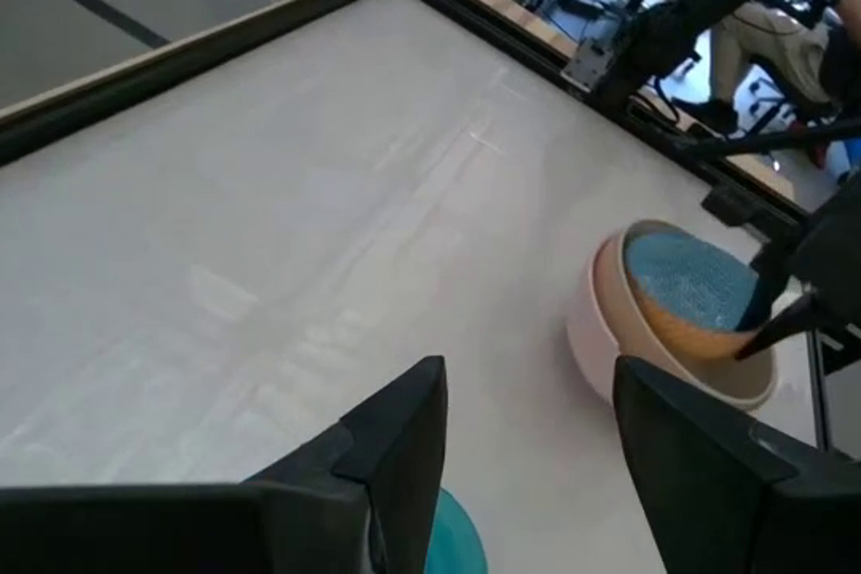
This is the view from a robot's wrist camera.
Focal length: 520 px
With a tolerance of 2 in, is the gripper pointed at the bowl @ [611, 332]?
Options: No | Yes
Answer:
No
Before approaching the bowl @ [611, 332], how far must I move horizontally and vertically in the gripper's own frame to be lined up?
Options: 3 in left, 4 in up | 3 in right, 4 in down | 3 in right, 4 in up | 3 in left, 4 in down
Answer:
3 in right, 4 in down
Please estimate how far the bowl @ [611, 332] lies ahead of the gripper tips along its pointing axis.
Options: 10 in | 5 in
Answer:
10 in
